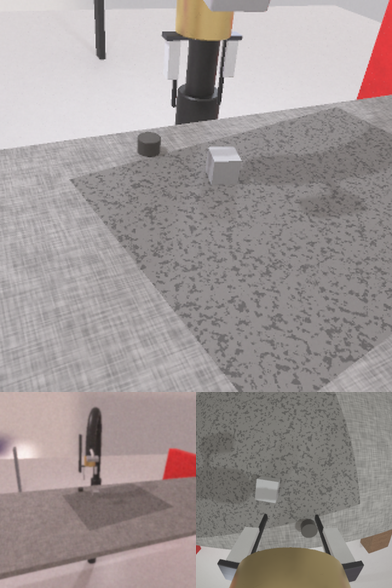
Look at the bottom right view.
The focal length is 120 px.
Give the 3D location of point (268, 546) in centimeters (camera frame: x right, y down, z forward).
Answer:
(-6.8, 15.3, 30.2)

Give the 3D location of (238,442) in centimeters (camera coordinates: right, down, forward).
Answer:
(-12.1, -10.5, 23.8)

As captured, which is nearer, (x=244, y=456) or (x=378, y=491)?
(x=244, y=456)

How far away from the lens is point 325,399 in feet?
0.719

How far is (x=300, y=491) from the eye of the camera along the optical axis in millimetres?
267

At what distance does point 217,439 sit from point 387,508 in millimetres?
492

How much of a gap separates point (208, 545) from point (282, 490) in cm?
31.5

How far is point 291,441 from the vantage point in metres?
0.242

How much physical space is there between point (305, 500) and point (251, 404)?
255 mm

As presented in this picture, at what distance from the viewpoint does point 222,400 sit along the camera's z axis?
0.209 m

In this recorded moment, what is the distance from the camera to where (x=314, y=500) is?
273mm

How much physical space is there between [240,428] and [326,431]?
19.0 cm

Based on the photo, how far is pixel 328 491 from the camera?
0.269 meters

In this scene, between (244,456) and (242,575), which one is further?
(244,456)

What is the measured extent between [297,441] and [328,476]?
0.327ft

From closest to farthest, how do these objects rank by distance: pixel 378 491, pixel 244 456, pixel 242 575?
pixel 242 575 < pixel 244 456 < pixel 378 491

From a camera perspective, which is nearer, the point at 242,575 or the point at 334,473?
the point at 242,575

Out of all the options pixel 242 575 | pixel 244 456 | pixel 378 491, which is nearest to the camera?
pixel 242 575

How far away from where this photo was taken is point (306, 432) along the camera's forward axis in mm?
238

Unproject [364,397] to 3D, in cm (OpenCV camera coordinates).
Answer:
(18.1, -23.6, 21.4)

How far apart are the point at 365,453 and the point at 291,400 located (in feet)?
0.684

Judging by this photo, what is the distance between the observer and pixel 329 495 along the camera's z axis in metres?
0.271

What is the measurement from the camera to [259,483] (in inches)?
8.65
